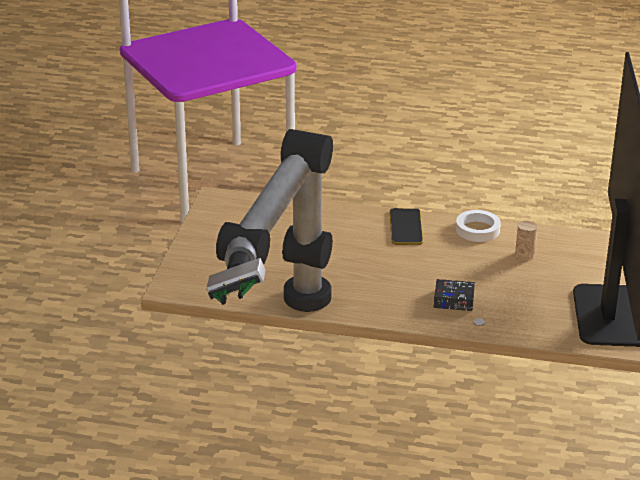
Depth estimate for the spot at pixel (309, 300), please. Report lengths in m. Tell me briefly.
The depth is 3.21 metres.
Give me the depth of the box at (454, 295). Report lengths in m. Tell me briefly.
Somewhere near 3.24 metres.
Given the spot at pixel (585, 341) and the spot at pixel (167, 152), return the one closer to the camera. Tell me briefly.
The spot at pixel (585, 341), I think.
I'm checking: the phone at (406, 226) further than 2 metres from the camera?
yes
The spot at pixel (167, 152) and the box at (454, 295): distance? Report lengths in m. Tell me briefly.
I'd say 2.04 metres.
